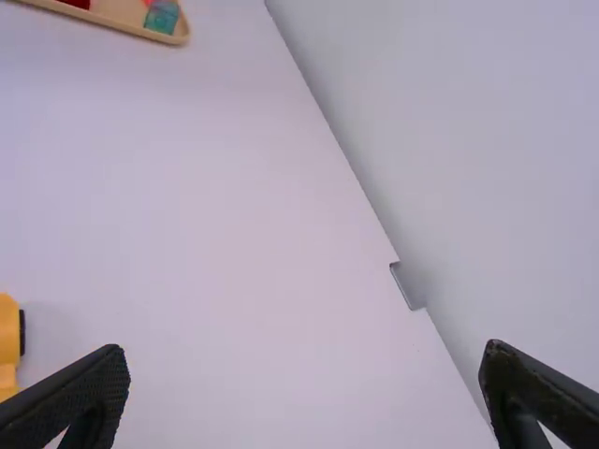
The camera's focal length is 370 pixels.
the yellow car at (7, 341) distance to camera: 0.189 m
camera depth of pixel (213, 144): 0.400 m
nearer to lens (pixel (28, 70) / pixel (460, 333)): pixel (28, 70)
range to pixel (550, 45): 0.366 m
